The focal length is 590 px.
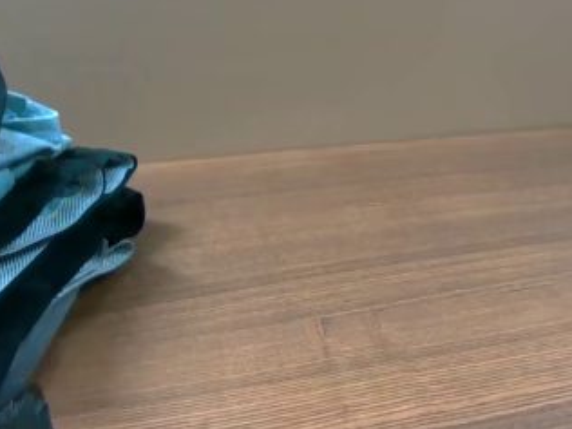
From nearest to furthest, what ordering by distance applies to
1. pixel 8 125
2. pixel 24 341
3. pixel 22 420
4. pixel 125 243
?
pixel 22 420
pixel 24 341
pixel 8 125
pixel 125 243

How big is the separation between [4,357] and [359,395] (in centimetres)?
19.2

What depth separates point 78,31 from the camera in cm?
54.5

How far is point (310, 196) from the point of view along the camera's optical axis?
0.540 metres

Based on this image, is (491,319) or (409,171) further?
(409,171)

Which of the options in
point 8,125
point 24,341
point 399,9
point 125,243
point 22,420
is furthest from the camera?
point 399,9

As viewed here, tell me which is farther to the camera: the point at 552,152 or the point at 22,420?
the point at 552,152

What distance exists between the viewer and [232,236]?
19.12 inches

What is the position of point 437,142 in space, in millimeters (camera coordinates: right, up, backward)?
(168, 80, -637)

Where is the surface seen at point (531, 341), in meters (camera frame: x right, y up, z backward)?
(0.155, -0.080, -0.359)

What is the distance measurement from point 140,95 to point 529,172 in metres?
0.388

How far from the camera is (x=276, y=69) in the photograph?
1.925ft

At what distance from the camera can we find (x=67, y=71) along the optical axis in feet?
1.842

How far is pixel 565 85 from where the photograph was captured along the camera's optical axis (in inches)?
25.19

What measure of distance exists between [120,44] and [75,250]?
250mm

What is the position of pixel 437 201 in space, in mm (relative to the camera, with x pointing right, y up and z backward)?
(138, 12, -523)

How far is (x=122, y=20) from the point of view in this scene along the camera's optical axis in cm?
54.5

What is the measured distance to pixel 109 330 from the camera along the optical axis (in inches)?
15.42

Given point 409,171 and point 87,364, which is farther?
point 409,171

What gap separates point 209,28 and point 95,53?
0.107 m

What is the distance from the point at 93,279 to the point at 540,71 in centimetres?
50.4

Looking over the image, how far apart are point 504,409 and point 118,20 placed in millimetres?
454

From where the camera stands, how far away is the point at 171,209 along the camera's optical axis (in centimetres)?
53.0
